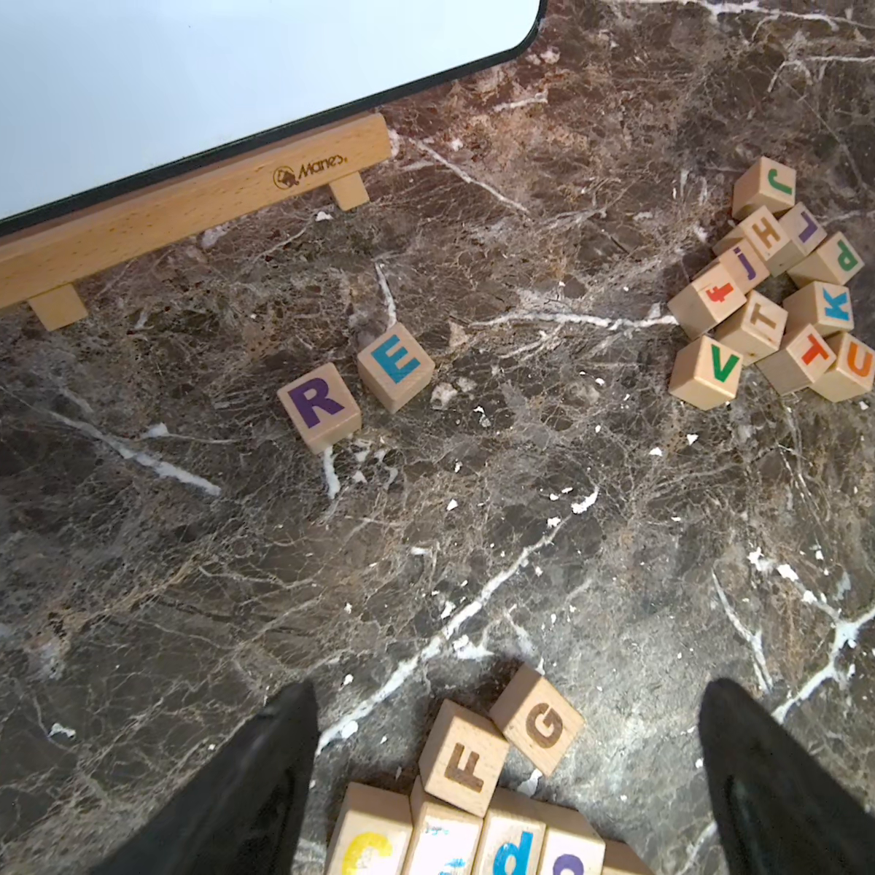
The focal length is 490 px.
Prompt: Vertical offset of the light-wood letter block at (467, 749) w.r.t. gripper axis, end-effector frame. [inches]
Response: Down 5.2 inches.

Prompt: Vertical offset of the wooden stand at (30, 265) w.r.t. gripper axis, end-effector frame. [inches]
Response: Up 2.1 inches.

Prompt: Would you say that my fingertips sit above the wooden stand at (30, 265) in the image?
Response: No.

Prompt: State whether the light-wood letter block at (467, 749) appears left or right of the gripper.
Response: Left.

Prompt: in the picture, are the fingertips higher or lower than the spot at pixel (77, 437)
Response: Lower.

